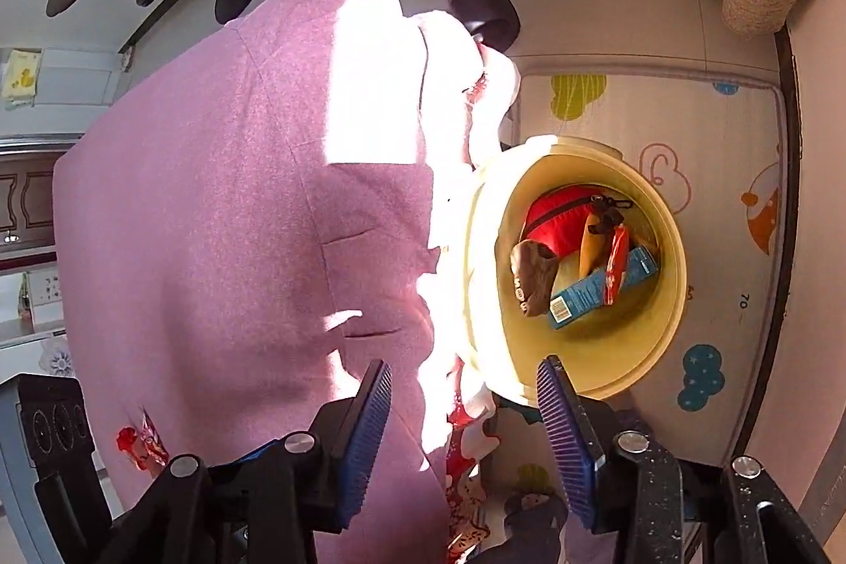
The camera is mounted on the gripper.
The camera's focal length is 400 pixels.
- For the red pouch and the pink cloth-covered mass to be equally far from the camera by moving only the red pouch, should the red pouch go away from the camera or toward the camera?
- toward the camera
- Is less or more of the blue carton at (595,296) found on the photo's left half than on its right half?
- less
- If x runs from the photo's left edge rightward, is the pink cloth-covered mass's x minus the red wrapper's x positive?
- no
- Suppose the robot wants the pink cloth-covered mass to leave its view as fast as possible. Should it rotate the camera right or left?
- right
